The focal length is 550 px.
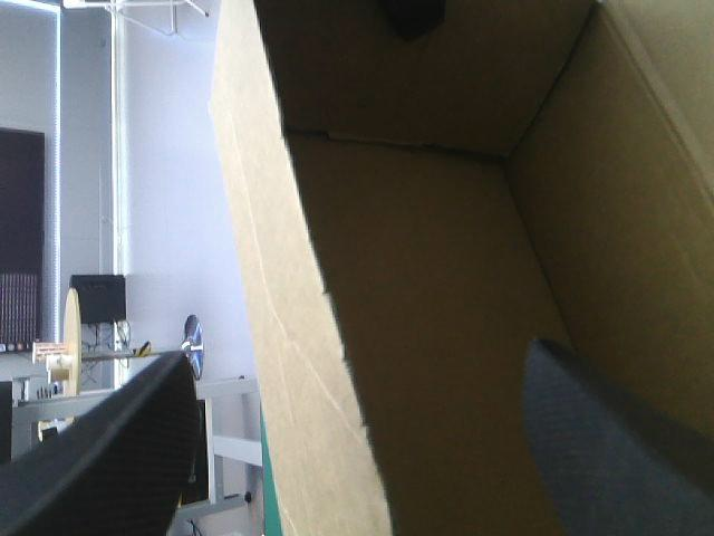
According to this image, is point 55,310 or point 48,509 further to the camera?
point 55,310

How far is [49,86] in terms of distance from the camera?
416.6 centimetres

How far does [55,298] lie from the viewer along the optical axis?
3.974m

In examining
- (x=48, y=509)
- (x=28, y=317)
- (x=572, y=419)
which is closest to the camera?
(x=48, y=509)

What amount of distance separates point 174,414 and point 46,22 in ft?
16.378

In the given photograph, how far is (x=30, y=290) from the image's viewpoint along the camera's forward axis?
389.3 cm

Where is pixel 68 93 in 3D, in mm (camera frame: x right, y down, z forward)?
(-2155, -1120, 4233)

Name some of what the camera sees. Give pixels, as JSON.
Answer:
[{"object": "box", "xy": [446, 279]}]

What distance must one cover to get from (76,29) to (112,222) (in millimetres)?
1524

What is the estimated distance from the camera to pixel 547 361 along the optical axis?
106mm

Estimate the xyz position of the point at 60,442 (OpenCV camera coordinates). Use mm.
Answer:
(-42, 29, 81)

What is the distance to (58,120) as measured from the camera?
4161mm

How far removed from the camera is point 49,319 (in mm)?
3943

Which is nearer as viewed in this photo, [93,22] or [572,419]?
[572,419]

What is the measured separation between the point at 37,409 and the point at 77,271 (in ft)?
8.213

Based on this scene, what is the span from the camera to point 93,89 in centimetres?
432.7

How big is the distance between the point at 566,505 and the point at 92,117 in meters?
4.776

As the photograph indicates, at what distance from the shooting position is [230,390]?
2.565 metres
